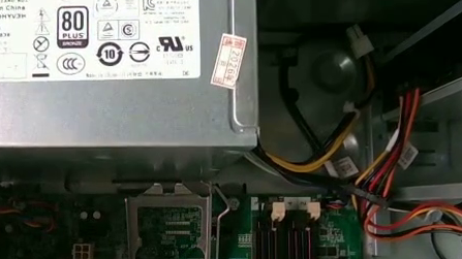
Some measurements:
Q1. If the small sticker at pixel column 233, row 45 and the white printed label at pixel column 32, row 7 swapped places, on which side of the white printed label at pixel column 32, row 7 would the small sticker at pixel column 233, row 45 then be in the image, right or left?
A1. Left

Q2. If a detector's box slid from the small sticker at pixel column 233, row 45 onto the white printed label at pixel column 32, row 7 by mistake, did it slide right or left?
A2. Left

